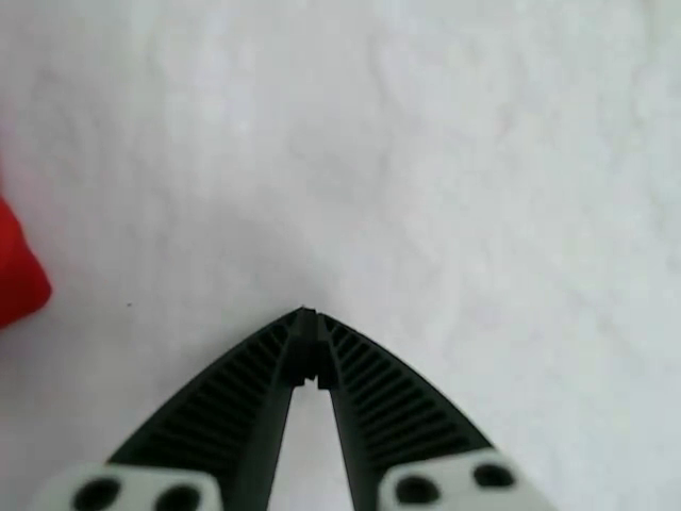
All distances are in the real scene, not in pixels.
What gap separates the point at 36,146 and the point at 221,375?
3.15 inches

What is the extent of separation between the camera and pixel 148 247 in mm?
128

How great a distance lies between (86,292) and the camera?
5.18 inches

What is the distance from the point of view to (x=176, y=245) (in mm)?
127

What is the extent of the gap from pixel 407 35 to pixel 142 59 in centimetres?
6.5

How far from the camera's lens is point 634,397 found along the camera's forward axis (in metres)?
0.13

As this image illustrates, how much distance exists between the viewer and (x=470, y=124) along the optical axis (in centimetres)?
11.7

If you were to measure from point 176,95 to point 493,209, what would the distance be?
3.32 inches

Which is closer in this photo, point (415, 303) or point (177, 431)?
point (177, 431)

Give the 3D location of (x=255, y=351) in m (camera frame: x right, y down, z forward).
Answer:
(-0.019, 0.022, 0.111)

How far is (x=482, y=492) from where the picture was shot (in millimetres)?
73

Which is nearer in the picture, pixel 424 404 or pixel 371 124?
pixel 424 404

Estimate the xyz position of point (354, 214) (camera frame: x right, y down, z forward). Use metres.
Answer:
(0.004, -0.010, 0.123)

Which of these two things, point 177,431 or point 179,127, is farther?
point 179,127

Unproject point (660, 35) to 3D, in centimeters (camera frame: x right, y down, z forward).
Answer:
(7.5, -5.1, 11.1)

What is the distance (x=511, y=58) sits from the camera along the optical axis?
0.375 feet

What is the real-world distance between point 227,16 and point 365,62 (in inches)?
1.39

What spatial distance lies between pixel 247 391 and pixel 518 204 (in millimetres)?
78

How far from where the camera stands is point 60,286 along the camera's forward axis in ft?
0.43

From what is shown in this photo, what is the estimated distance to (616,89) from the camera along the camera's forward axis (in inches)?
4.48
